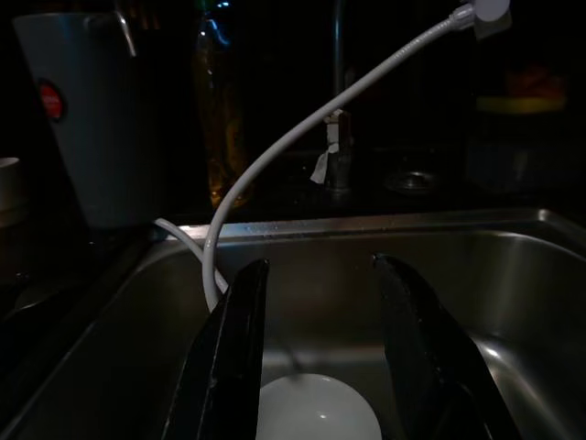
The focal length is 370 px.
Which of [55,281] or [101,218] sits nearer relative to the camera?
[55,281]

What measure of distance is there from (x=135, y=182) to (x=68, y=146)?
3.20 inches

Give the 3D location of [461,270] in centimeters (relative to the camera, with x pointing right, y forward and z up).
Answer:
(21.4, 47.0, -7.4)

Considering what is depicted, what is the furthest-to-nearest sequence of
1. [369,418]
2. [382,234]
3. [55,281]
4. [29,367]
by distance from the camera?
[382,234]
[369,418]
[55,281]
[29,367]

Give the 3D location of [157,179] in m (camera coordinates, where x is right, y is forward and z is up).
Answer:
(-0.172, 0.467, 0.043)

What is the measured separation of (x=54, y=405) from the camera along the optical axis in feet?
0.910

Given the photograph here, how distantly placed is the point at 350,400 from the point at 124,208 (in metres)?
0.351

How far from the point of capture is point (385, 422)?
434 mm

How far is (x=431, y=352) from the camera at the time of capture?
0.069m

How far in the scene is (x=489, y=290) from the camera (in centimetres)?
46.9

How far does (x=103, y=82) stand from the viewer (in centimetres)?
39.1

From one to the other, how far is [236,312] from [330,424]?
1.304 ft

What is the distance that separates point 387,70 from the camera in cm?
35.7

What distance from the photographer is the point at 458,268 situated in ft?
1.540

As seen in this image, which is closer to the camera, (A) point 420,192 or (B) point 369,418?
(B) point 369,418

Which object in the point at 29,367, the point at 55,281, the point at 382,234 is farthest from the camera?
the point at 382,234

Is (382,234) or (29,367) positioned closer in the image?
(29,367)

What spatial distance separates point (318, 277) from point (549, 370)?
11.32 inches

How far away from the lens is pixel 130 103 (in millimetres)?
412

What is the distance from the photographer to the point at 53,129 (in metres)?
0.421

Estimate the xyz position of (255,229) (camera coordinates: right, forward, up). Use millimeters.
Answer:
(-50, 480, -21)

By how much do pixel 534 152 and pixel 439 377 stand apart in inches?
19.55

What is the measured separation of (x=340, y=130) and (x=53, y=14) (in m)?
0.321
